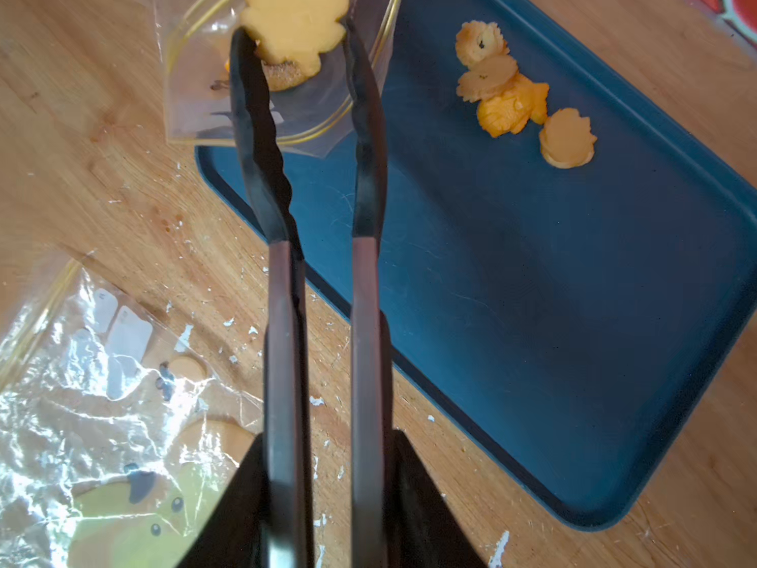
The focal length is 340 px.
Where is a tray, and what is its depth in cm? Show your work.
Pixel: (594, 327)
Edges: (406, 376), (639, 91)
Span in pixels = sqrt((639 - 406)**2 + (376 - 91)**2) = 368 px
Real span ~ 27.5 cm
Depth = focal length * real span / span in pixels = 340 * 27.5 / 368 = 25.4 cm
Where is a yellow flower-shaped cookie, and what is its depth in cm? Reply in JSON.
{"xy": [294, 9], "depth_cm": 12.2}
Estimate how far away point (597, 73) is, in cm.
27.2
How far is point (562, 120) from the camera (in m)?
0.249
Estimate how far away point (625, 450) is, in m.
0.239
